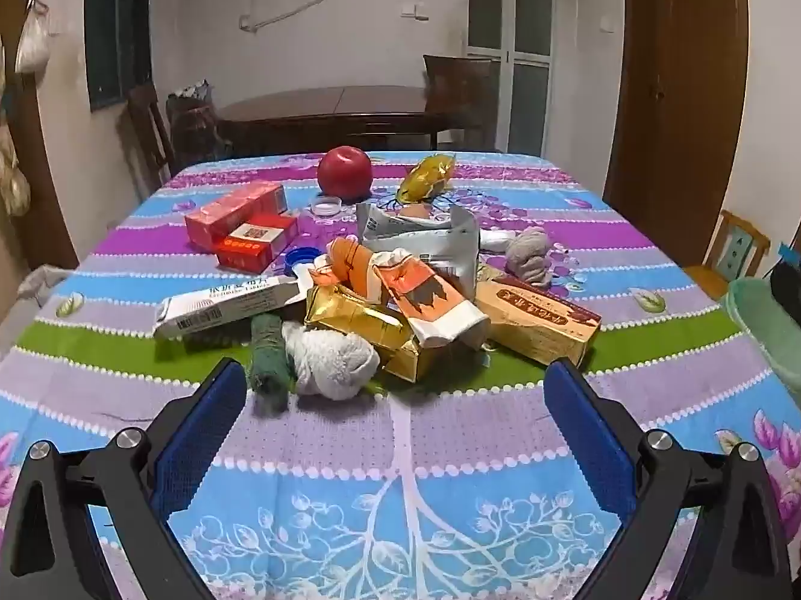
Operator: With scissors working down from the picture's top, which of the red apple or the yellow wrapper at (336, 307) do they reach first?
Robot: The red apple
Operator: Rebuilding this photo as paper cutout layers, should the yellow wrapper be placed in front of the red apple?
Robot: Yes
